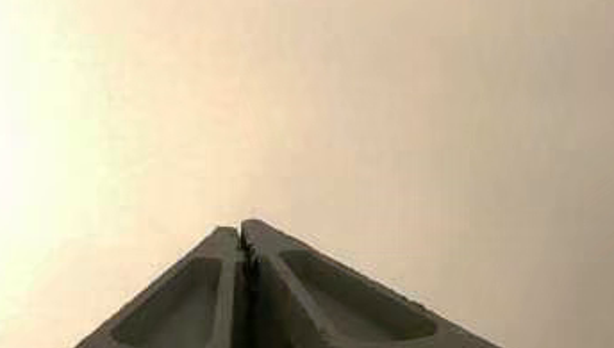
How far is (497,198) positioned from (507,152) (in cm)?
3.2

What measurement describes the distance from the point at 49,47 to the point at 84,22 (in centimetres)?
2.9

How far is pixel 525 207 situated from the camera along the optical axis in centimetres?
47.7

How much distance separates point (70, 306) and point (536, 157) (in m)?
0.288

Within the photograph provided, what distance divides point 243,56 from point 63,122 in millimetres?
121

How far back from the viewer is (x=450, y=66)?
1.669 ft

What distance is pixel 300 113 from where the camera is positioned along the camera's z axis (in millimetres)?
479

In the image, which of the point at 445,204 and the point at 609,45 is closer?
the point at 445,204

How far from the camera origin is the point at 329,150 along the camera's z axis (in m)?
0.472

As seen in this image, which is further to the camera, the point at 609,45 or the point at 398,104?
the point at 609,45

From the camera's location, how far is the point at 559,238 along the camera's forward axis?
0.473 m

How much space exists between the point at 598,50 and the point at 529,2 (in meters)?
0.054

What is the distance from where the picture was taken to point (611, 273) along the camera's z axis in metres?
0.470

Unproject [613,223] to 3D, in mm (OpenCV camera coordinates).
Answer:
(174, 28, 482)

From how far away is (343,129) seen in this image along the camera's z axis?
0.479 m

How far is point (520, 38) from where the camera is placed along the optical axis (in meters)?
0.526

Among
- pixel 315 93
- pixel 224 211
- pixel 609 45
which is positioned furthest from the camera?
pixel 609 45

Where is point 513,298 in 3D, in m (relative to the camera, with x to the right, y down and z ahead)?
(0.111, 0.068, 0.454)

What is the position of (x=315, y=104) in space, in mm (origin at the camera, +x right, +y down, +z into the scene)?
(3, -43, 483)

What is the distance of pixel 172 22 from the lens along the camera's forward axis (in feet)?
1.607

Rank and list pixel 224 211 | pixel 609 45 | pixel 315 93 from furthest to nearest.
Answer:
pixel 609 45, pixel 315 93, pixel 224 211

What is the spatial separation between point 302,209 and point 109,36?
0.165 meters
